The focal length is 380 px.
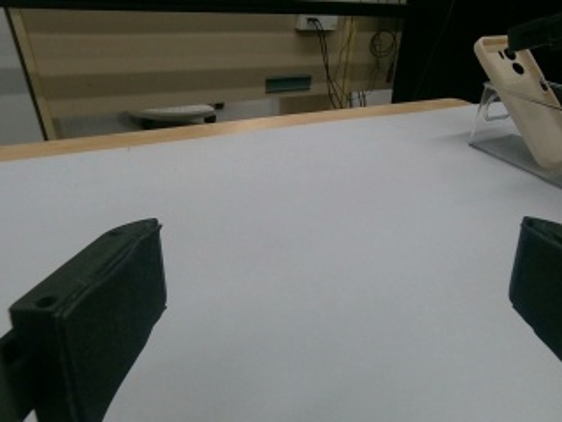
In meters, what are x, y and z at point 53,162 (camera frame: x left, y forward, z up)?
(0.211, 0.360, 0.045)

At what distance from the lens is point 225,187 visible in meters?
0.335

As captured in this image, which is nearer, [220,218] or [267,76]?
[220,218]

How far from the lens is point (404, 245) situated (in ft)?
0.899

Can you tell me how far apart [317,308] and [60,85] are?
1346 mm

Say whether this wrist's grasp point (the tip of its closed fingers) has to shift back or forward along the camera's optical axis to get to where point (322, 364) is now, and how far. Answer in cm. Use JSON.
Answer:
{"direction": "forward", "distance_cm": 7.4}

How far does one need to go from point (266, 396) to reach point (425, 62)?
1.526 m

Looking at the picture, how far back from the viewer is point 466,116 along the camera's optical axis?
1.808ft

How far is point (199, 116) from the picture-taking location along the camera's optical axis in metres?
2.091

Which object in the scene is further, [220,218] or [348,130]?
[348,130]

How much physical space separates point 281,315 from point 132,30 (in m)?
1.310

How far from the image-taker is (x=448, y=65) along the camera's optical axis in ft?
4.526

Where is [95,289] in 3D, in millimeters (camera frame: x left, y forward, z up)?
(32, 67, -14)

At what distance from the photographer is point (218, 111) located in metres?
2.196

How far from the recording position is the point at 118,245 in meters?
0.081

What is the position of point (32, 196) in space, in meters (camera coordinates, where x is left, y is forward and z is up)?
(0.198, 0.309, 0.012)

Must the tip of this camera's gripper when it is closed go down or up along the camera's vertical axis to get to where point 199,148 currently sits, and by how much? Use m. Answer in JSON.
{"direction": "up", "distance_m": 0.073}

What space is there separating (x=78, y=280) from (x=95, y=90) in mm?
1431

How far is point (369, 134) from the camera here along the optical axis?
46.7 cm

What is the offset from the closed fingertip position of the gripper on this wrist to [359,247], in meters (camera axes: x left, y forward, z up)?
(-0.042, 0.157, -0.018)

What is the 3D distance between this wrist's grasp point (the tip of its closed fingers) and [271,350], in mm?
104

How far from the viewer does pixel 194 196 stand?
32.1 cm

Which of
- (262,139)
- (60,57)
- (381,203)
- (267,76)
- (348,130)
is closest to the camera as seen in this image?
(381,203)

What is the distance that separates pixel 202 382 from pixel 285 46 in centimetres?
150.7

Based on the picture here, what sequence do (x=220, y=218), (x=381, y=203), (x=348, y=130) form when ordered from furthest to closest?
(x=348, y=130), (x=381, y=203), (x=220, y=218)

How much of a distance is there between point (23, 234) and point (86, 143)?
216 millimetres

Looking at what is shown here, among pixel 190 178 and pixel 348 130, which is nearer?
pixel 190 178
